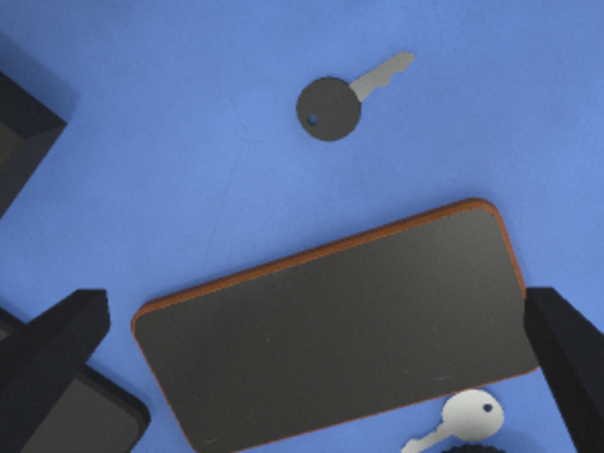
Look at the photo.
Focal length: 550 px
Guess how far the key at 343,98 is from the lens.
about 19.3 centimeters
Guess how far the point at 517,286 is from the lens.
about 20.4 centimeters
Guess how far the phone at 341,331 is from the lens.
about 22.6 centimeters
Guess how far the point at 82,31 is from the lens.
about 20.5 centimeters
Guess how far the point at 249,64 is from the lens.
about 19.8 centimeters
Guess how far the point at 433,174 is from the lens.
about 20.1 centimeters
